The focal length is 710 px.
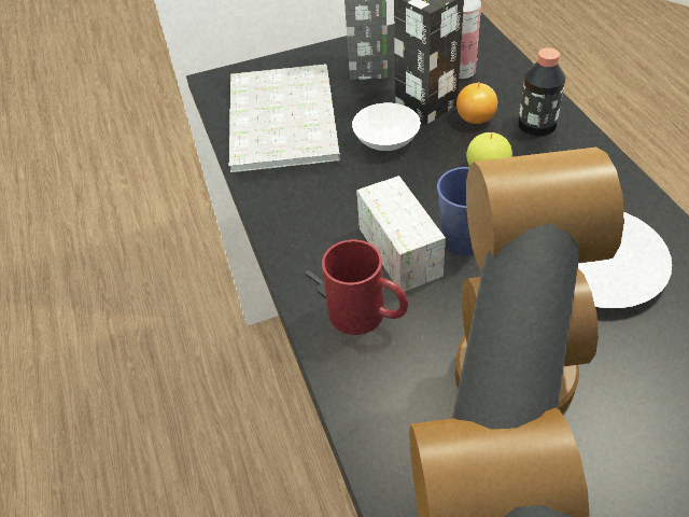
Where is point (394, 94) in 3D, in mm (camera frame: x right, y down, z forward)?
(86, -281, 1209)

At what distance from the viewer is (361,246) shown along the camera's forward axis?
0.854m

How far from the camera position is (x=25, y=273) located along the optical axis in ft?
7.439

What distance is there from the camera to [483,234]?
63.2cm

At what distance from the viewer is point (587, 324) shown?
68.9 centimetres

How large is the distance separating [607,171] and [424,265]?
0.331 m

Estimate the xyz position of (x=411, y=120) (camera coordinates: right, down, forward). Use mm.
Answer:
(107, -220, 1122)

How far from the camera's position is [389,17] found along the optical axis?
4.977 feet

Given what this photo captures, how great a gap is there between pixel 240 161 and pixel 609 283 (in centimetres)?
56.6

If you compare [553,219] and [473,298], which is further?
[473,298]

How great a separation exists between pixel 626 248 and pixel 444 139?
33.4 cm

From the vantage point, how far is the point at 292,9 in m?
1.425

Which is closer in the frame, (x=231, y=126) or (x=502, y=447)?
(x=502, y=447)

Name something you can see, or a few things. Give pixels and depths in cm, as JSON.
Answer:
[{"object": "bottle", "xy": [542, 95], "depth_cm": 105.4}, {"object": "book", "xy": [281, 119], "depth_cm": 115.8}, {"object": "box", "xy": [401, 233], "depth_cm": 88.5}, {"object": "bowl", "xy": [385, 126], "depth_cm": 114.4}]

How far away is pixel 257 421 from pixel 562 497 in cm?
143.6

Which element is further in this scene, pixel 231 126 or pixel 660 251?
pixel 231 126

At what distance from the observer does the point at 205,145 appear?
62.23 inches

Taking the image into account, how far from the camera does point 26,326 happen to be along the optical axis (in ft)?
6.959
